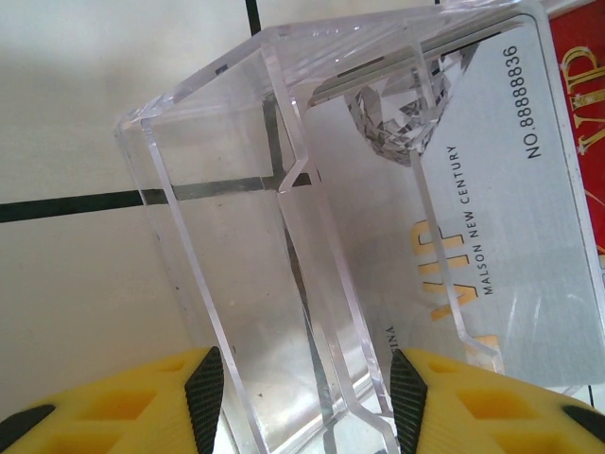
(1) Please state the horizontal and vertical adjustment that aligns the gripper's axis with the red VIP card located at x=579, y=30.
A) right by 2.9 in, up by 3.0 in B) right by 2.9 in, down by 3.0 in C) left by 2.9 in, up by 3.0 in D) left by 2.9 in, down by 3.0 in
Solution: A
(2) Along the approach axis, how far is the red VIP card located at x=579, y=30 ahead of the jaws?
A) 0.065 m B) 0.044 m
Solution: B
